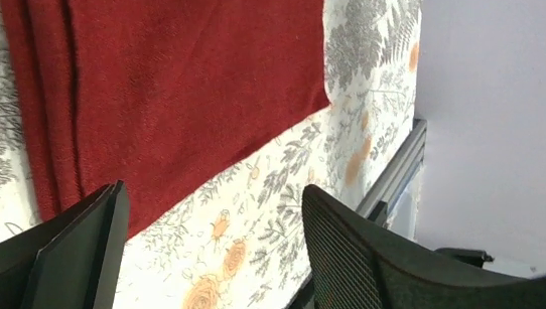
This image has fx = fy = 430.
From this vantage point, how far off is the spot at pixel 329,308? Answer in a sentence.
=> The spot at pixel 329,308 is at a depth of 116 millimeters.
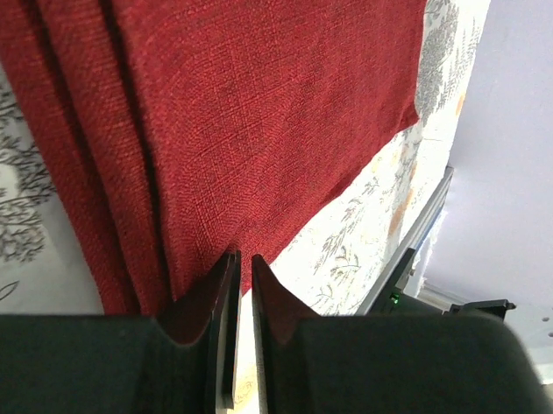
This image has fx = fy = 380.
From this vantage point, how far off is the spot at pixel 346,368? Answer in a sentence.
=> The spot at pixel 346,368 is at a depth of 33 millimeters.
